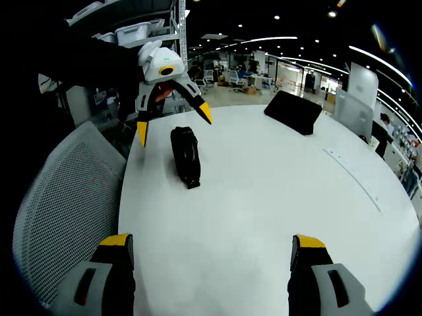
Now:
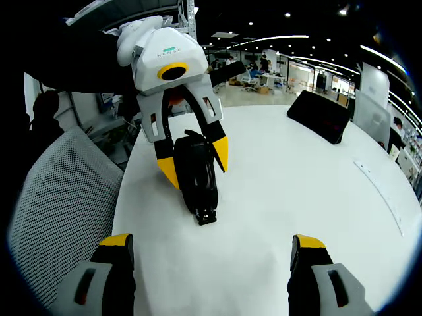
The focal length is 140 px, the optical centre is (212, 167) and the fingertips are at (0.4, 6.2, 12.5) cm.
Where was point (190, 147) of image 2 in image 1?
[182, 134]
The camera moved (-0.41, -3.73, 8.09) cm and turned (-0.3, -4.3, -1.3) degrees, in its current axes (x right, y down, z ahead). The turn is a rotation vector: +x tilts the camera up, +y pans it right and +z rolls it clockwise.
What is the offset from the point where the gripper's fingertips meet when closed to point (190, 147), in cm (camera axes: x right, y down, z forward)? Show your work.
Match in image 1: (182, 134)
Lens distortion: too large to triangulate
Depth ≈ 15.8 cm
Right of the camera = (x − centre x) × depth / focal length = (190 − 212) × 15.8 / 140 = -2.5 cm
Down from the camera = (y − centre y) × depth / focal length = (147 − 167) × 15.8 / 140 = -2.3 cm
From the fingertips = (right, down, depth) − fingertips = (-2.5, -2.3, 15.8) − (0.4, 6.2, 12.5) = (-2.9, -8.5, 3.3) cm
If I closed now, would that point be between the fingertips? no
